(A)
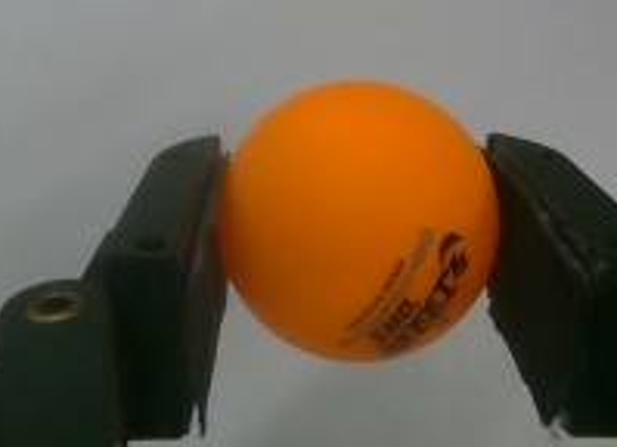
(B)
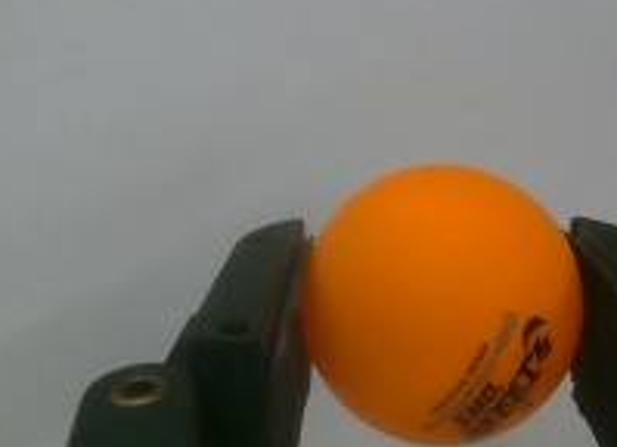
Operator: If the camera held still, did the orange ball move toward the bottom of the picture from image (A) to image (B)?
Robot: yes
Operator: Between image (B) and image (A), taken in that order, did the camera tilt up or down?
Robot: down
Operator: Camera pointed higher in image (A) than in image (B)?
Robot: no
